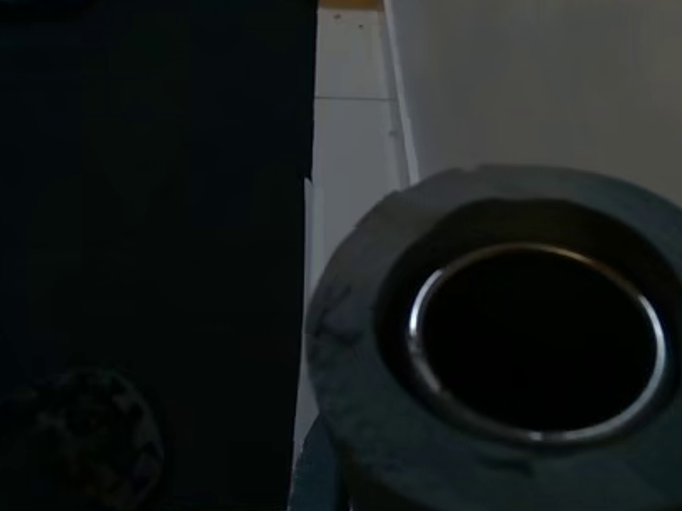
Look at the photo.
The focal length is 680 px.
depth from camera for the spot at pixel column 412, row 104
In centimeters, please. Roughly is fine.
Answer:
It's roughly 108 centimeters from the lens.
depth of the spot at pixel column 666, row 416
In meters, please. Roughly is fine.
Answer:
0.07 meters.
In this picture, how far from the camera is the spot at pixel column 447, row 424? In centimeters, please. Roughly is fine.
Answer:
I'd estimate 7 centimeters.
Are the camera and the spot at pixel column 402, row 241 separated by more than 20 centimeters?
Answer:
No
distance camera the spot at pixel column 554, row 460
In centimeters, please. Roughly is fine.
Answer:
7 centimeters or so.
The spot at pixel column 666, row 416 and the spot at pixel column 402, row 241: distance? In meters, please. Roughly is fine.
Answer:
It's about 0.03 meters.
